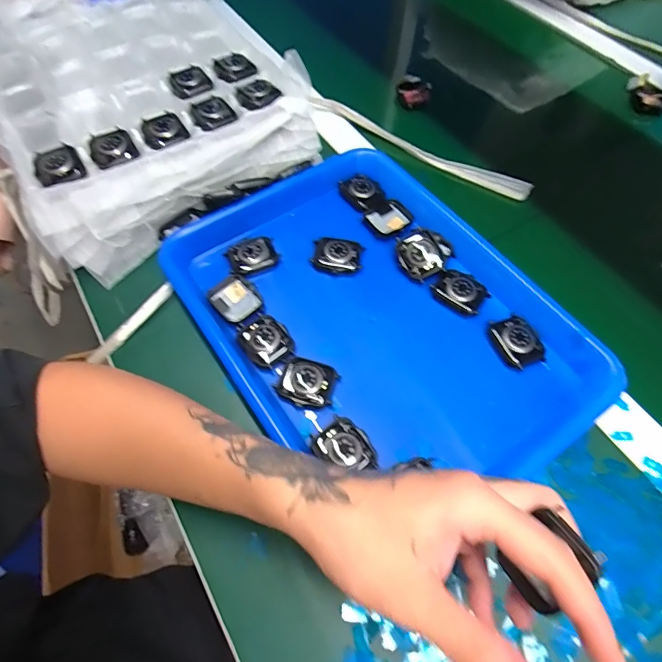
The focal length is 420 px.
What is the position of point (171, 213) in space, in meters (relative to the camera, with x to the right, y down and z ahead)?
(-0.153, -0.113, 0.406)

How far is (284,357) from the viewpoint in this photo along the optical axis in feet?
1.129

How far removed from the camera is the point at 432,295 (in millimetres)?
377

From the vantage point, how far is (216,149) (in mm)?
387

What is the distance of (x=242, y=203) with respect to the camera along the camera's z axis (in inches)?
15.73

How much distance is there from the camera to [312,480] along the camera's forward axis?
0.211 metres

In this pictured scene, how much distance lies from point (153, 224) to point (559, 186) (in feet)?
8.668

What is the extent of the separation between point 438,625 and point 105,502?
0.938m

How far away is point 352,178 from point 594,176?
247.9 cm

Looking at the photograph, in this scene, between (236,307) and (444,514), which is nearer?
(444,514)

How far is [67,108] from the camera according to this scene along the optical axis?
0.409 meters

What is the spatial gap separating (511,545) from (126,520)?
3.100 feet

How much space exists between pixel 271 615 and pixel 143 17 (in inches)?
23.18

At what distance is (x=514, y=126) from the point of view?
2.284 m

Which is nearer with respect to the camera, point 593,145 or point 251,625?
point 251,625

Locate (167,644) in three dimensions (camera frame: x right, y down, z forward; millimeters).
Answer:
(-138, 264, 355)

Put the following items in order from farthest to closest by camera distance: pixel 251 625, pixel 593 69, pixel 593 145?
pixel 593 145 → pixel 593 69 → pixel 251 625

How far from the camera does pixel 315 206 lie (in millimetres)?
427

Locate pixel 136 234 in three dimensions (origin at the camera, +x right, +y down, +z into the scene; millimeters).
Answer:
(-181, -90, 392)

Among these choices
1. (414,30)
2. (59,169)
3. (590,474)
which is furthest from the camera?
(414,30)

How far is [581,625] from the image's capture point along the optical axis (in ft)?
0.544

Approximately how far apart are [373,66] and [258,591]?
995 mm
